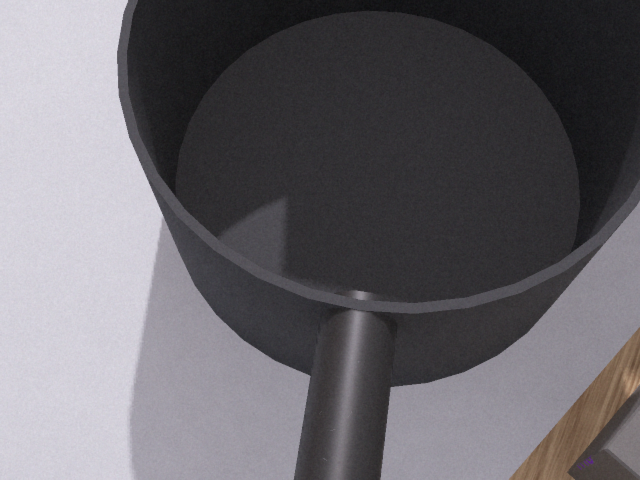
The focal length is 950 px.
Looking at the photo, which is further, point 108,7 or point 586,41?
point 108,7

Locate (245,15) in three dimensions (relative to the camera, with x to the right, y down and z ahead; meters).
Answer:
(-0.029, -0.089, 0.375)

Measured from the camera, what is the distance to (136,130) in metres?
0.278

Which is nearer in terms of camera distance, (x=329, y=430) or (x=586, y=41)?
(x=329, y=430)

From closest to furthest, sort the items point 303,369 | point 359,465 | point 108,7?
point 359,465 → point 303,369 → point 108,7

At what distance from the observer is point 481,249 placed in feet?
1.190

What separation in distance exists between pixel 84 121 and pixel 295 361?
136 mm

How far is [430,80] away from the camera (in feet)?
1.283

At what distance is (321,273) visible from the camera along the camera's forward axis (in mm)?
358

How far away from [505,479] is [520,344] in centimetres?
5.0

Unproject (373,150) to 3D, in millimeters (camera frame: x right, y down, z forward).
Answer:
(21, -36, 378)

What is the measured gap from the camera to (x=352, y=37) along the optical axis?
399 mm

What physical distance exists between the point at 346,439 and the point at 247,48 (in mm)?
207

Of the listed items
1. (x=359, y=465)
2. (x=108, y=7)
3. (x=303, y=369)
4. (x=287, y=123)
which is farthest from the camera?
(x=108, y=7)

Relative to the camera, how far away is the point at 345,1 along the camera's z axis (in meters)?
0.396

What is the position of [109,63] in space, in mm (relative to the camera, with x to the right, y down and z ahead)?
(-88, -74, 398)

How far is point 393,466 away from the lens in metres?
0.335

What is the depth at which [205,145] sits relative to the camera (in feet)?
1.242

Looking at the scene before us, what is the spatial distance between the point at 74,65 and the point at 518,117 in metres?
0.185

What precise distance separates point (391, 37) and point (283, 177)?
0.079m

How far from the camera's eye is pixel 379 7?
40.1cm

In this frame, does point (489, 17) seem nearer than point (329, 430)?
No

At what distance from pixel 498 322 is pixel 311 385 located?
0.219 ft
